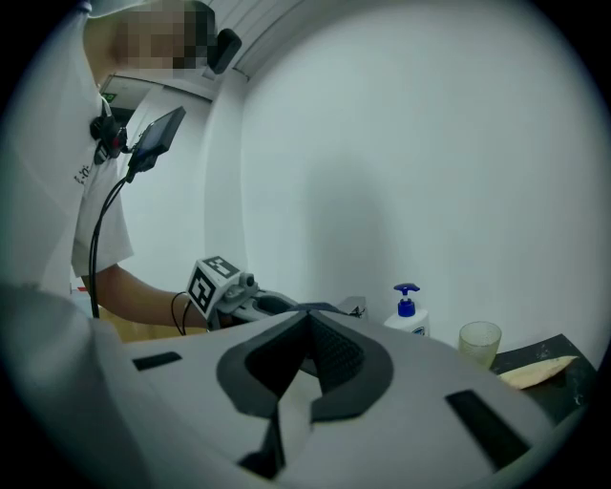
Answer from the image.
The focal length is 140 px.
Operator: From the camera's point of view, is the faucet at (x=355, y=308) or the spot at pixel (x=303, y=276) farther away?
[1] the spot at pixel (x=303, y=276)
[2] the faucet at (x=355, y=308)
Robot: [1]
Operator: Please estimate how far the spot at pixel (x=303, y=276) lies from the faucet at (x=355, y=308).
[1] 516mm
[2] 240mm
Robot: [2]
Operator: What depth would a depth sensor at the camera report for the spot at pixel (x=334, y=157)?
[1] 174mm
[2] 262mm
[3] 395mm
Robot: [3]
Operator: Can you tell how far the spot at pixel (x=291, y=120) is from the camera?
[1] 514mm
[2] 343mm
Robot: [1]
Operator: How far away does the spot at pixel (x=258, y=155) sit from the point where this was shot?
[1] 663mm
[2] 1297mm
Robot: [1]
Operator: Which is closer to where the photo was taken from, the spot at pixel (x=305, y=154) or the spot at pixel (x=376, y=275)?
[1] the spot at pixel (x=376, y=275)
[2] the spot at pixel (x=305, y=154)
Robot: [1]
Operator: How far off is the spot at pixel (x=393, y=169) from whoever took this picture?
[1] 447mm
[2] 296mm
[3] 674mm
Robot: [2]
